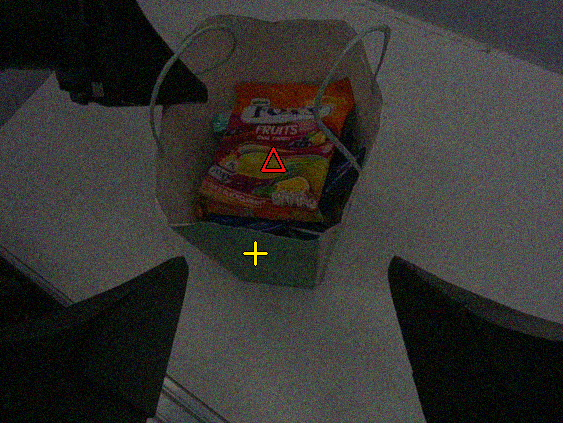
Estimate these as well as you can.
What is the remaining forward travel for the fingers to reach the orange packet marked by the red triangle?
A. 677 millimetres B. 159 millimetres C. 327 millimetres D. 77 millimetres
B. 159 millimetres

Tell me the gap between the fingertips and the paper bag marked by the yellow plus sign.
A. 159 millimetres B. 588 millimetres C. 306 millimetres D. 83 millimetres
A. 159 millimetres

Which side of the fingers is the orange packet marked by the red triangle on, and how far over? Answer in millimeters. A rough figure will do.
13 millimetres to the left

